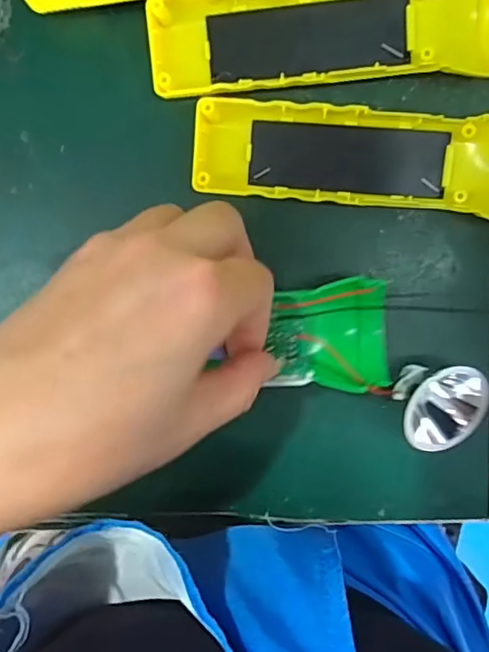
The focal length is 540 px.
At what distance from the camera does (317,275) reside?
274mm

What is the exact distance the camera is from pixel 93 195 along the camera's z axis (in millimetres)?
270

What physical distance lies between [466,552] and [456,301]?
104.5cm

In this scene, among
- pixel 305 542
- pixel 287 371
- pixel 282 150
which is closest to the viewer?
pixel 305 542

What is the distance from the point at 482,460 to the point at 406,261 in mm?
111

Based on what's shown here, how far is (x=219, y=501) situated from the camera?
288 mm

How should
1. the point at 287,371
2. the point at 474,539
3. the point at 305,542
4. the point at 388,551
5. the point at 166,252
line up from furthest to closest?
the point at 474,539 → the point at 388,551 → the point at 287,371 → the point at 305,542 → the point at 166,252

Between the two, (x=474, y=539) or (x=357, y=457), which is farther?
(x=474, y=539)

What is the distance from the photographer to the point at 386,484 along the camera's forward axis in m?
0.274

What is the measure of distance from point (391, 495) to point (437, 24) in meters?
0.227

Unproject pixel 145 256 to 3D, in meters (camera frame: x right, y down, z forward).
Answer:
(-0.031, -0.022, 0.169)

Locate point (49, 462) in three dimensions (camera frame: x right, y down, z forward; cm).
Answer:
(-5.3, 3.7, 14.8)

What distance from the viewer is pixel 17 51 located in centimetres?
26.1

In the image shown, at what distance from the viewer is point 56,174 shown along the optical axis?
0.268 meters

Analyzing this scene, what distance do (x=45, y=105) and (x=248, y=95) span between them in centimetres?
10.0

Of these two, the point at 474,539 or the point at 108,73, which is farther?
the point at 474,539

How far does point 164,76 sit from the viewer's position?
239 mm

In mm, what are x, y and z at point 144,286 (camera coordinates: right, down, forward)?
(-30, -12, 163)

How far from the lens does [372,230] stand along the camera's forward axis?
267mm

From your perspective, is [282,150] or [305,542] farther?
[282,150]

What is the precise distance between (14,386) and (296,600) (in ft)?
0.391

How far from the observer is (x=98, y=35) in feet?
0.845

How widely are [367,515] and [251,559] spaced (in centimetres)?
9.2
